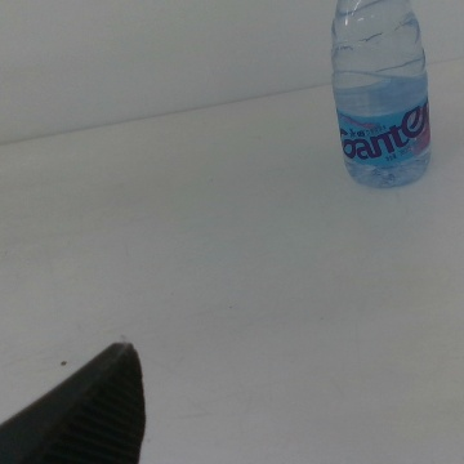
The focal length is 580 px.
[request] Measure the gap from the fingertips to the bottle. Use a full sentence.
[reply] The distance separating the bottle from the fingertips is 29.6 centimeters.
